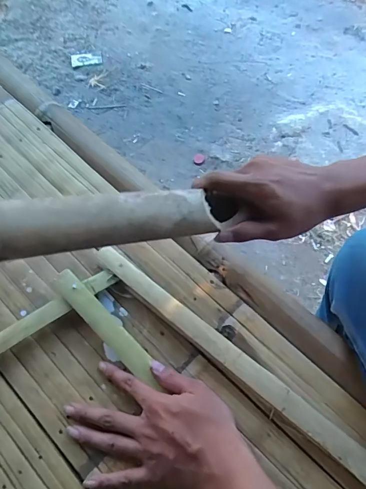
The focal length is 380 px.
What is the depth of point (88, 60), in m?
1.635
